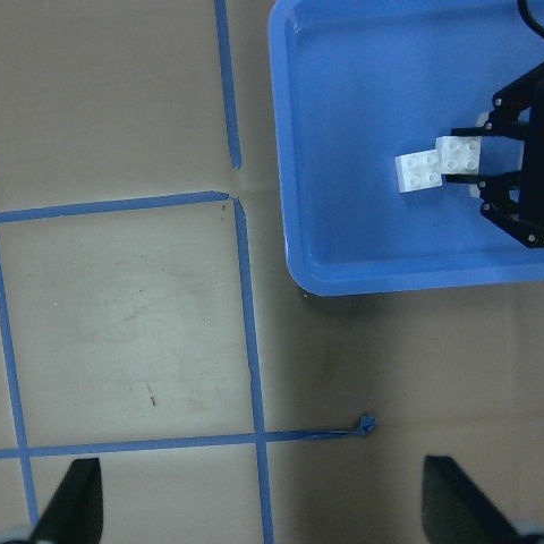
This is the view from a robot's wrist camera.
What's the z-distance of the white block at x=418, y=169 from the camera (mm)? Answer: 456 mm
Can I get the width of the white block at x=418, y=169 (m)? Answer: 0.036 m
